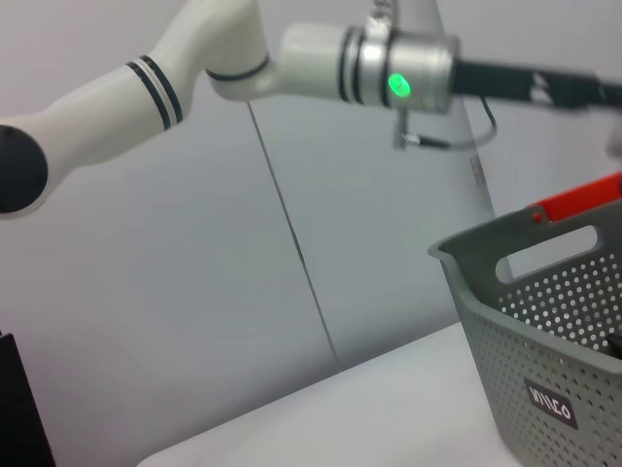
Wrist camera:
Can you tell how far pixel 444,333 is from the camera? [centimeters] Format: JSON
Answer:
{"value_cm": 85.2}
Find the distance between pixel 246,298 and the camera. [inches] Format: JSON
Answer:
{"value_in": 33.0}
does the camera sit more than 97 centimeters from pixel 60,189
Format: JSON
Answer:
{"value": false}
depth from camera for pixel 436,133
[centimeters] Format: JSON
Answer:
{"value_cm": 86.7}
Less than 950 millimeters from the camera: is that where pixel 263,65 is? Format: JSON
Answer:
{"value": true}
